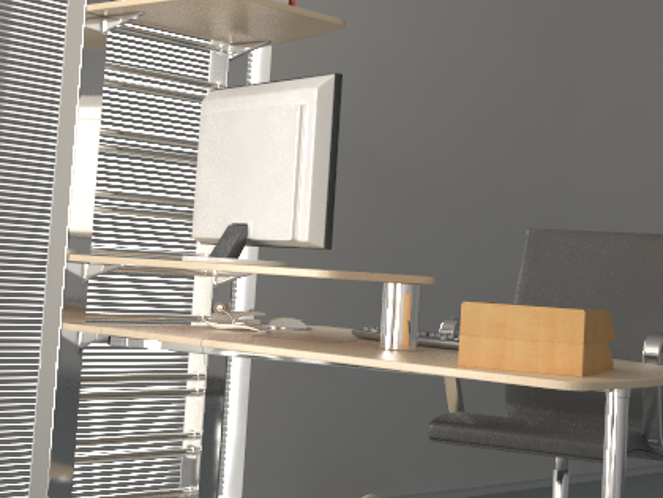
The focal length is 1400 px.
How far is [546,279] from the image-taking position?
3.97m

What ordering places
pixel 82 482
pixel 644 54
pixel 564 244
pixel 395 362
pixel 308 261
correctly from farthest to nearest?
pixel 644 54, pixel 308 261, pixel 82 482, pixel 564 244, pixel 395 362

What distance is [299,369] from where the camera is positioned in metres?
5.11

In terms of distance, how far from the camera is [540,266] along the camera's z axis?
400 cm

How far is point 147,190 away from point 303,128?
1.75m

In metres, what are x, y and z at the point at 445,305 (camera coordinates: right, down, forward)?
(0.47, 0.23, 5.74)

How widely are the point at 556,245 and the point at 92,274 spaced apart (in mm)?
1398

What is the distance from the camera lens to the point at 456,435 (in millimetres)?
3488

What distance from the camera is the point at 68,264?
327cm

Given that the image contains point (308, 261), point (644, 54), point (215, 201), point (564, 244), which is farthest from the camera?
point (644, 54)

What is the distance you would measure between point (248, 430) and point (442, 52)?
1.77 meters

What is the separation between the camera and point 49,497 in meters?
3.26

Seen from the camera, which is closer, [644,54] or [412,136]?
[412,136]

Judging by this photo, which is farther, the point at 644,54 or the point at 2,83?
the point at 644,54

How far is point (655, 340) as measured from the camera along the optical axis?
134 inches

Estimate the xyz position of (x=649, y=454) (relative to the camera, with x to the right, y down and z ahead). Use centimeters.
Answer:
(79, 51, 353)

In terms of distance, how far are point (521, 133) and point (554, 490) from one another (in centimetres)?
269

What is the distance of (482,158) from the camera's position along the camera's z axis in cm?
589

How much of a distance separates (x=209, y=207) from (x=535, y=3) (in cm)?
328

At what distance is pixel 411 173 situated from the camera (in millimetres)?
5545

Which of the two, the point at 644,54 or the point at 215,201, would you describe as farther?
the point at 644,54

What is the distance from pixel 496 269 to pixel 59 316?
9.94 feet

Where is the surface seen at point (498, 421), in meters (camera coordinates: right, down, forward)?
(0.41, 0.42, 3.50)
